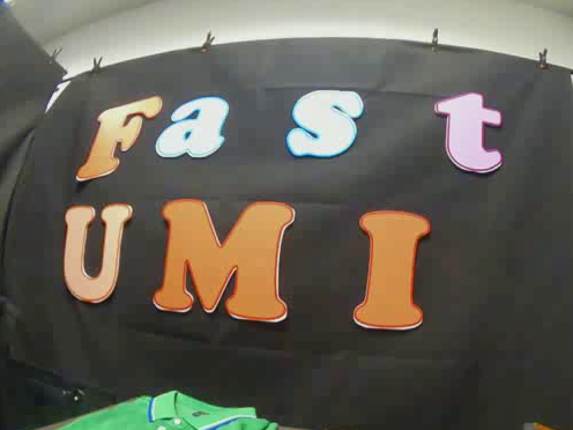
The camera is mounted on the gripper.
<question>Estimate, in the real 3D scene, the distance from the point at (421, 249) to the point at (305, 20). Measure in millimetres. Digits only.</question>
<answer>1447</answer>
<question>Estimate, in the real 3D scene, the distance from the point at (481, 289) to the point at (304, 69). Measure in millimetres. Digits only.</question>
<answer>1069</answer>
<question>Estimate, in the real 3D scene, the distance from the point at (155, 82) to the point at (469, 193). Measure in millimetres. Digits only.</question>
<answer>1355</answer>
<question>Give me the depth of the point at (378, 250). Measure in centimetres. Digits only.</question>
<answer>103.1</answer>
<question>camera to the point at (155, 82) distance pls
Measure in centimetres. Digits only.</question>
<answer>147.6</answer>
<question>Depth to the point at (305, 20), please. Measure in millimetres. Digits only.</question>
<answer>1683</answer>
